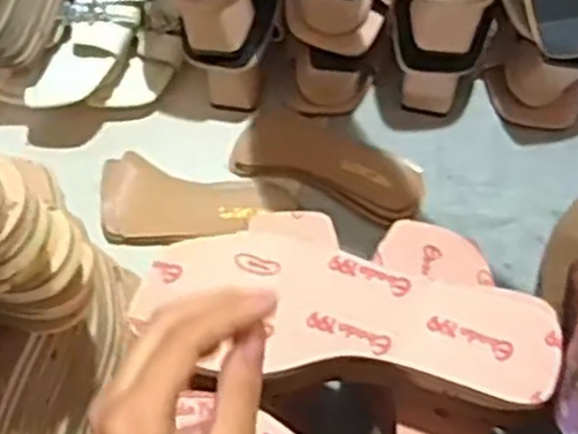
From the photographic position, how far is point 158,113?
741 mm

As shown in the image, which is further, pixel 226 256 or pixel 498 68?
pixel 498 68

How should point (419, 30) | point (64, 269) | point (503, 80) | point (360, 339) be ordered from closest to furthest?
point (64, 269), point (360, 339), point (419, 30), point (503, 80)

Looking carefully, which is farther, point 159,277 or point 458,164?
point 458,164

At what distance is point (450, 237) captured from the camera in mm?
554

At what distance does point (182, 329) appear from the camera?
0.311 metres

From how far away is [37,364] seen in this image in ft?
1.531

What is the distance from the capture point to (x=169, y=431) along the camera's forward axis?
0.991ft

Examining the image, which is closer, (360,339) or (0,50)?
(360,339)

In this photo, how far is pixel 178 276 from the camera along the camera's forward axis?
18.79 inches

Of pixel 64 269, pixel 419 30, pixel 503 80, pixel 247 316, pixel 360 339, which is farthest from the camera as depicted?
pixel 503 80

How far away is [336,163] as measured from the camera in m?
0.709

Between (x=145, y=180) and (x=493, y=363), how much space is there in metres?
0.363

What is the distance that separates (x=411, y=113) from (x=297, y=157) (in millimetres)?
114

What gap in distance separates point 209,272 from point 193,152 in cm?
26.1

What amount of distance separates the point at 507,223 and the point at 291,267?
10.65 inches

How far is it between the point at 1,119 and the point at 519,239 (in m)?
0.475

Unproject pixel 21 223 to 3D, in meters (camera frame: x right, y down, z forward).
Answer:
(-0.113, 0.003, 0.344)

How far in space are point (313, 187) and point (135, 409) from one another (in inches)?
16.65

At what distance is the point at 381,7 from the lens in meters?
0.671

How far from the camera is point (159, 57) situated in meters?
0.740

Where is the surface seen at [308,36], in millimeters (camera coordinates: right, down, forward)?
(16, -147, 665)

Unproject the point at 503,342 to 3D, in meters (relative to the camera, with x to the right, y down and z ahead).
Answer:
(0.119, 0.069, 0.451)
